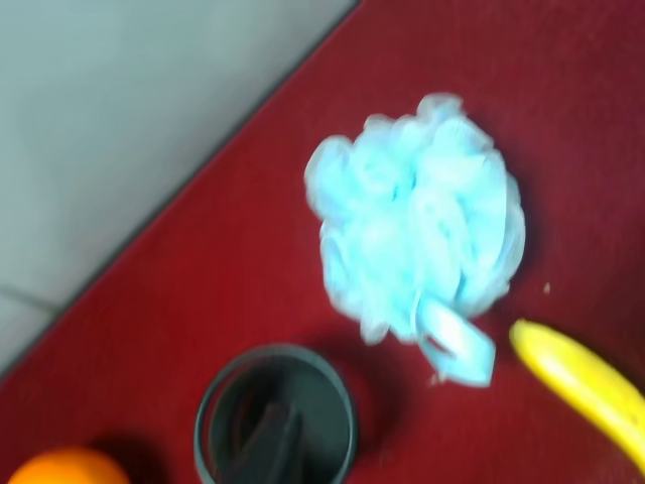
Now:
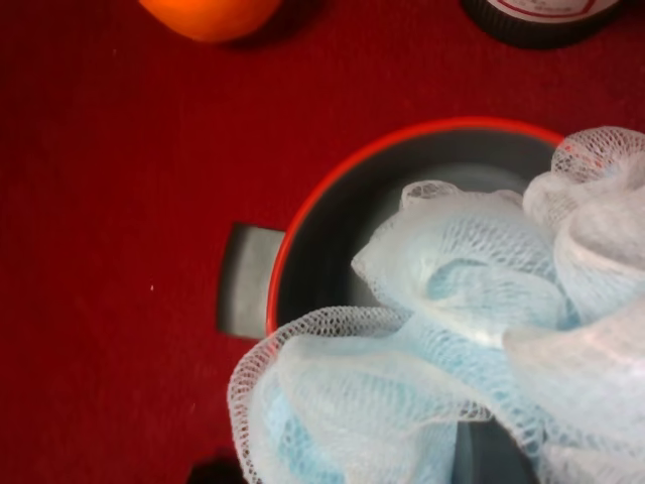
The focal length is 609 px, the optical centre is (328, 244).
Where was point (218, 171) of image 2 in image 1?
out of view
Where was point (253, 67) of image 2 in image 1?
out of view
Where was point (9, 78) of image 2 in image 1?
out of view
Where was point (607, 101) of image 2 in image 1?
out of view
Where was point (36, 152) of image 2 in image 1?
out of view
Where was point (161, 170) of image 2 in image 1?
out of view
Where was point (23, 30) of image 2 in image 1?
out of view
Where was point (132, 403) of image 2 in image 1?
out of view
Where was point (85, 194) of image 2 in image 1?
out of view
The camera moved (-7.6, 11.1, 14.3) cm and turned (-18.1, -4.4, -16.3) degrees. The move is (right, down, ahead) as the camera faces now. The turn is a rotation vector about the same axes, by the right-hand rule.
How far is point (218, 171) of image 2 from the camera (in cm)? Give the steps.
Same point in image 1: out of view, so can't triangulate
Depth by eye ≈ 29.0 cm
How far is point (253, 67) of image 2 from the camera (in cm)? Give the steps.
Same point in image 1: out of view, so can't triangulate
Depth by eye ≈ 29.0 cm
